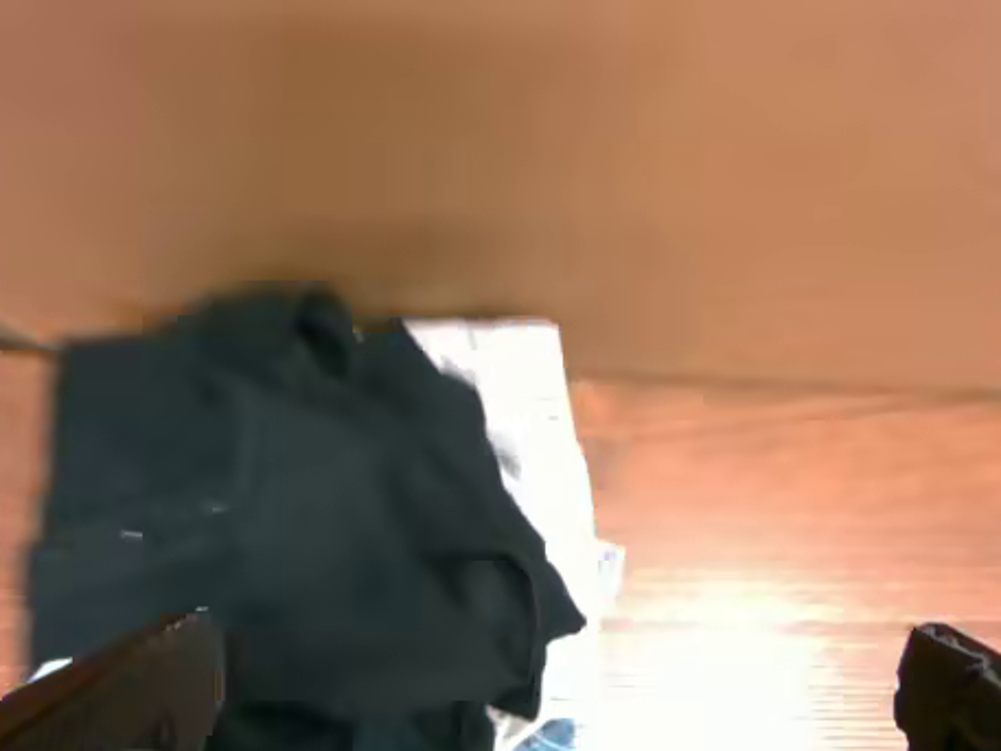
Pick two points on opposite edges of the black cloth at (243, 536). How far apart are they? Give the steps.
Physical span ≈ 21.6 cm
Edges: (43, 534), (540, 539)
Apparent span = √((540 - 43)² + (539 - 534)²) = 497 px
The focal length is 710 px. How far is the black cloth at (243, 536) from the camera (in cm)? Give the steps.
Depth = focal length × physical span / apparent span = 710 × 21.6 / 497 = 30.9 cm
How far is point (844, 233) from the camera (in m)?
0.329
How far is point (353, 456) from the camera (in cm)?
31.0
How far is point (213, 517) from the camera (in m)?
0.284
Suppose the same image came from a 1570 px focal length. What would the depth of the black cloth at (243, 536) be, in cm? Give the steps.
Depth = focal length × physical span / apparent span = 1570 × 21.6 / 497 = 68.2 cm
